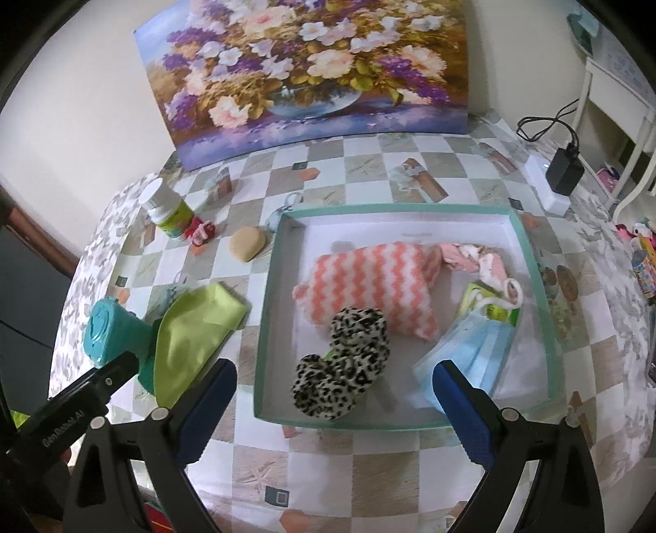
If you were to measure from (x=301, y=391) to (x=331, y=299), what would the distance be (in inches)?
3.35

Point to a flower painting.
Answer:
(312, 70)

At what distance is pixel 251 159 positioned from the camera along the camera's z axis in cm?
41.2

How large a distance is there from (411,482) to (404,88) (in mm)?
537

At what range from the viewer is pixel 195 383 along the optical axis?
23.8 cm

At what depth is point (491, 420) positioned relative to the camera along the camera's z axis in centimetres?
6.2

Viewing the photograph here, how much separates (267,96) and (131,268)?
38.9cm

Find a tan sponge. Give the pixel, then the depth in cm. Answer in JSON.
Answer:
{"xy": [246, 246], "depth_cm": 29.7}

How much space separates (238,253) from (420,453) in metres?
0.30

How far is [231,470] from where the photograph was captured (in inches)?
7.68

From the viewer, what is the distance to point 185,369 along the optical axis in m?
0.23

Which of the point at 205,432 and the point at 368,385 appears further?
the point at 368,385

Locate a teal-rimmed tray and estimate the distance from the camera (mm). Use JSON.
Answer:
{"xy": [533, 263], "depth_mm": 212}

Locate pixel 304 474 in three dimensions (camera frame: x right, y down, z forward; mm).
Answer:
(-26, 173, 187)

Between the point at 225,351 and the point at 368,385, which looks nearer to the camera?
the point at 368,385

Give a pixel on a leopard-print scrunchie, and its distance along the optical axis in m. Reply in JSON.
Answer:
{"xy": [345, 365], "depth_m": 0.177}

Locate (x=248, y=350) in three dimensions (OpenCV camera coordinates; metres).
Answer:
(-0.091, 0.067, 0.256)

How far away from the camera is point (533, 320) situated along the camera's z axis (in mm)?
209

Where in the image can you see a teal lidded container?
(107, 332)

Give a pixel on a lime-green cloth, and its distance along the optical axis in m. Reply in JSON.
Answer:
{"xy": [189, 332], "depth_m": 0.245}

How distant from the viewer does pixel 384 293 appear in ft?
0.71

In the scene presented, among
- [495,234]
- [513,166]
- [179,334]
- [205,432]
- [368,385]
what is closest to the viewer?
[205,432]

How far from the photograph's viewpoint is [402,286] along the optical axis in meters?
0.21
